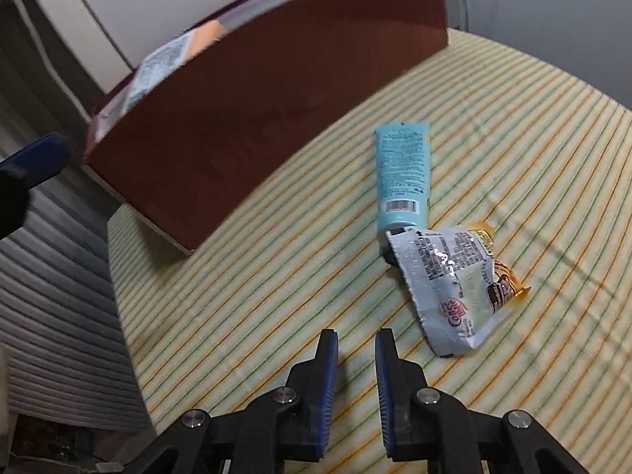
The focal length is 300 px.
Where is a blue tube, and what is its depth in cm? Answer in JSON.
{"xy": [402, 177], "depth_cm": 15.8}
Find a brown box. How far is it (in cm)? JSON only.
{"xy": [267, 85], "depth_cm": 15.6}
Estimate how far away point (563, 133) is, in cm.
16.6
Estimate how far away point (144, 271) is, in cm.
19.9
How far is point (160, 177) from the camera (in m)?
0.140
